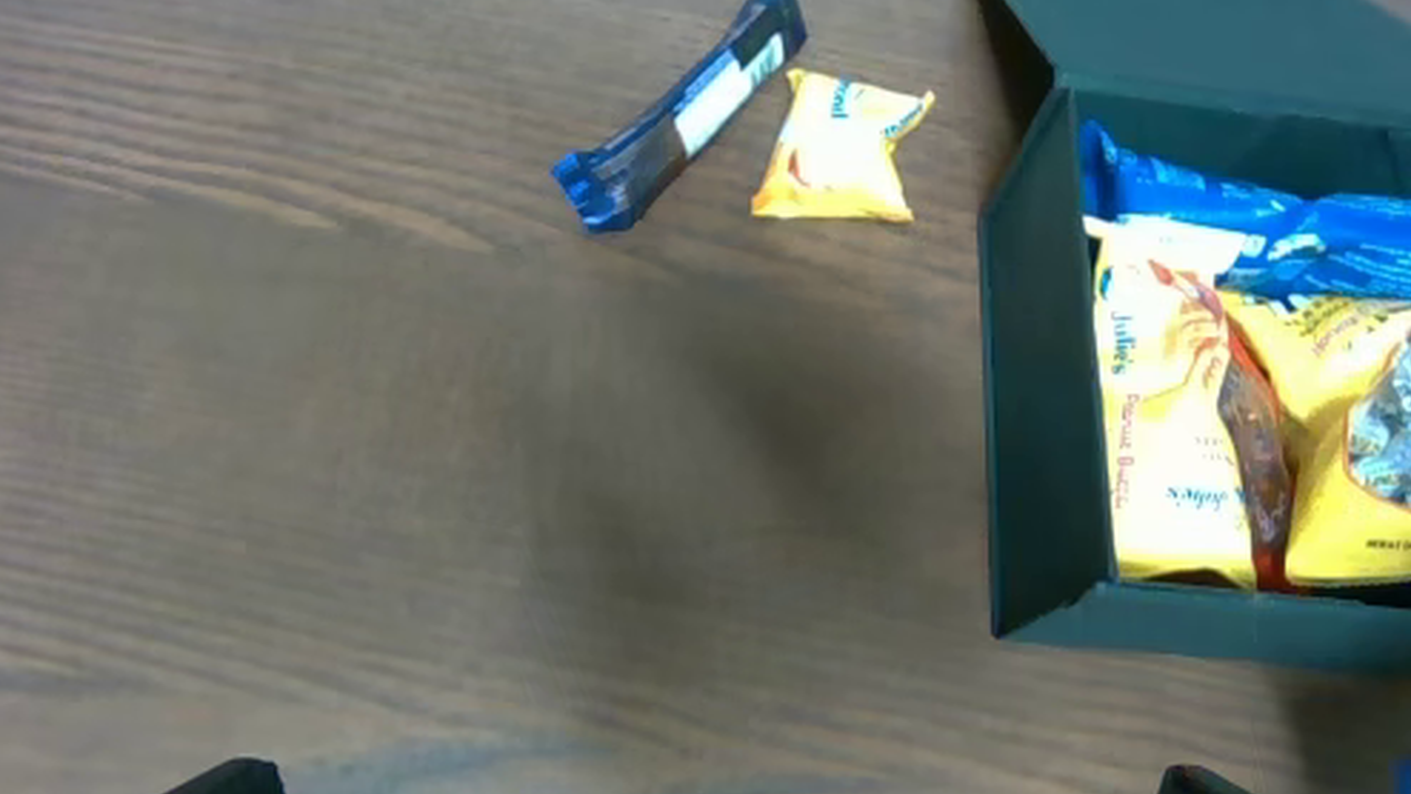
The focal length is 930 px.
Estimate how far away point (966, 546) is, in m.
0.34
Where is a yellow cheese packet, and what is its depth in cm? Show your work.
Pixel: (832, 181)
Edges: (831, 217), (854, 84)
Size in pixels = sqrt((854 - 831)^2 + (217 - 84)^2) = 135 px
True size: about 5.4 cm
Depth = focal length * true size / size in pixels = 930 * 5.4 / 135 = 37.2 cm
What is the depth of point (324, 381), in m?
0.34
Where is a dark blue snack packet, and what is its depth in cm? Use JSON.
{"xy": [609, 175], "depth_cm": 35.4}
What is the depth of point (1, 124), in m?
0.37
